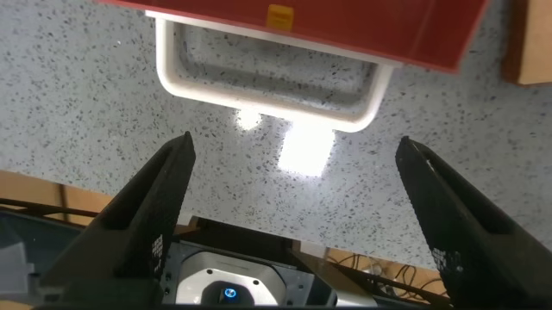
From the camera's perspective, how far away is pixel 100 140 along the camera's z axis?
253mm

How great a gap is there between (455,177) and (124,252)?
98mm

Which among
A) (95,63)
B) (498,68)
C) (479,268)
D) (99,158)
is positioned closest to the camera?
(479,268)

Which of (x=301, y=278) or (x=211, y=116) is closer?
(x=211, y=116)

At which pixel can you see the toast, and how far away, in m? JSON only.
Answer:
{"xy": [530, 43], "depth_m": 0.170}

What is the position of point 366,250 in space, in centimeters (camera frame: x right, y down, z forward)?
(9.2, 9.1, 27.6)

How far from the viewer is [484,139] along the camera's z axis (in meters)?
0.218

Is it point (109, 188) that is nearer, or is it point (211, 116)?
point (211, 116)

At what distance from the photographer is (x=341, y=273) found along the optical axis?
375 millimetres

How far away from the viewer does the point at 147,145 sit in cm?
25.0

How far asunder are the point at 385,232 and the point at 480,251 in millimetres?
208

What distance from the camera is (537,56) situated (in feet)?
0.567

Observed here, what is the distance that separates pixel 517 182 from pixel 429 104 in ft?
0.346

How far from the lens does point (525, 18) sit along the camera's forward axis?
167 millimetres

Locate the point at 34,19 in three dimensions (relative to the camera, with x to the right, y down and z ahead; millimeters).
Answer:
(-184, -107, 213)

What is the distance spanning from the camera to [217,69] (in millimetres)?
216

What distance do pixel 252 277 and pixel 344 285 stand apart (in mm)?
113

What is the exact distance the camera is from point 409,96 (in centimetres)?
21.1
